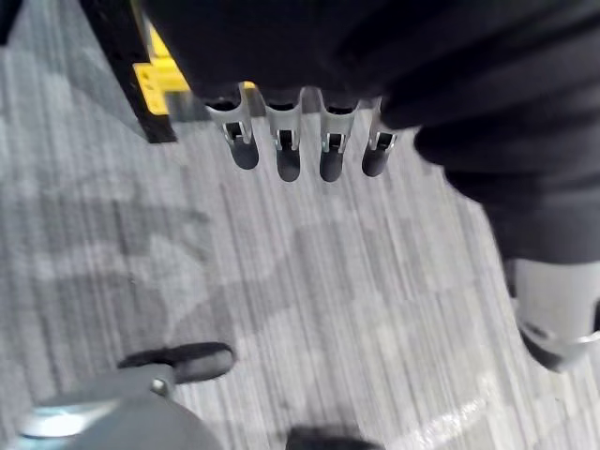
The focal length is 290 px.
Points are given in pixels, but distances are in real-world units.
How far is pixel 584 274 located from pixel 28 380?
727 mm

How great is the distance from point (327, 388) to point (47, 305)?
0.542 metres

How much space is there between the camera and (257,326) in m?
0.588

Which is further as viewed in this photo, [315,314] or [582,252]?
[315,314]

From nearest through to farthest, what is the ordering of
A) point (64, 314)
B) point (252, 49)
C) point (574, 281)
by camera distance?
point (252, 49) < point (574, 281) < point (64, 314)

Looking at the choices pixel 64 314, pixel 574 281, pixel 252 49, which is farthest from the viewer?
pixel 64 314

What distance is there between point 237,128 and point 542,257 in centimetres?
13.2

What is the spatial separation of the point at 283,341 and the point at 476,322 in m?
0.479

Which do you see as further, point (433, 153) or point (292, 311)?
point (292, 311)

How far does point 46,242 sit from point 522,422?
111.6cm

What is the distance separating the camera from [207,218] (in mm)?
601

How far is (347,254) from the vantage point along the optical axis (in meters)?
0.653

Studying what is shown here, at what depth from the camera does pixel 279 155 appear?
169 mm

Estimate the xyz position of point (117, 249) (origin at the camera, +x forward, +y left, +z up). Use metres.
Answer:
(0.553, 0.359, -0.012)

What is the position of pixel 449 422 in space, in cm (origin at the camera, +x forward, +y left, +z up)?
(66.2, -31.9, -40.3)

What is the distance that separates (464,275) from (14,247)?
0.939m

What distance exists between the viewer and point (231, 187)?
0.621 metres

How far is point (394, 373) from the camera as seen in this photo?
0.641 metres

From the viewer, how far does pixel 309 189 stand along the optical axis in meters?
0.665

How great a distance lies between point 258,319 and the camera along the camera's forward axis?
59.3cm

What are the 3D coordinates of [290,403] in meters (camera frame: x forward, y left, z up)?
(0.581, 0.035, -0.318)

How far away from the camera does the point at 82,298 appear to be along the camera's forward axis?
52.6cm

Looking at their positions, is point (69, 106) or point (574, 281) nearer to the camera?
point (574, 281)
